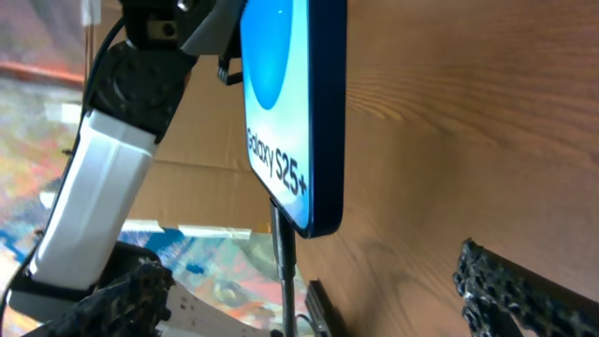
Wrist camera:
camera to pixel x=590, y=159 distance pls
22.9 cm

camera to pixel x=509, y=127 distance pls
29.4 cm

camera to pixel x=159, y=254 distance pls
98.3 cm

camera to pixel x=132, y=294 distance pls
8.2 cm

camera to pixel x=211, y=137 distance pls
90.7 cm

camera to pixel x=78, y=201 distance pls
23.8 cm

